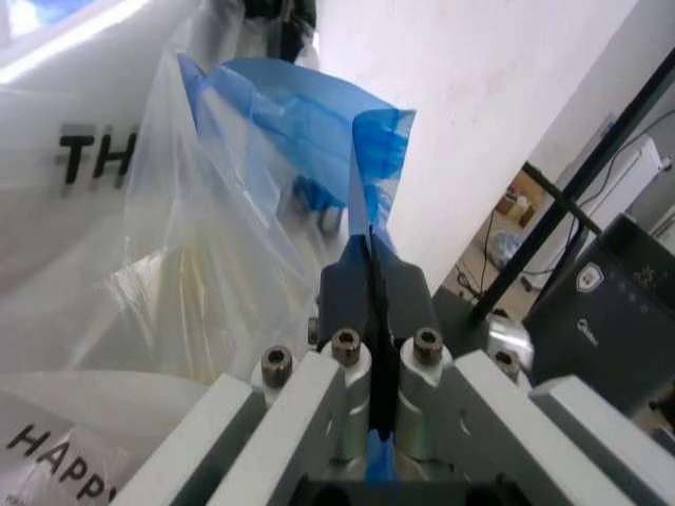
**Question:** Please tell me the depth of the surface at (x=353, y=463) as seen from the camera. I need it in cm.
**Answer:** 9.2 cm.

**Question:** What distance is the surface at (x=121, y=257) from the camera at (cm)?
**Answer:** 27.0 cm.

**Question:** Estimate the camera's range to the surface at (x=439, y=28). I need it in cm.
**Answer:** 35.1 cm.

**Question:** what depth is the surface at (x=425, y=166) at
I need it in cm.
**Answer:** 46.0 cm.

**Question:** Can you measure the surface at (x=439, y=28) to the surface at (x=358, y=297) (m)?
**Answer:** 0.321 m.

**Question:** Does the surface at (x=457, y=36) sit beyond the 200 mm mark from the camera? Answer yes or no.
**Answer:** Yes.

